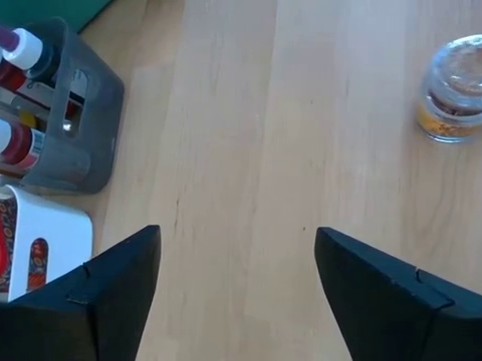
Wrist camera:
**Please report the distance between the fingertips and the small spice jar at (x=472, y=81). In cm, please.**
approximately 14.3 cm

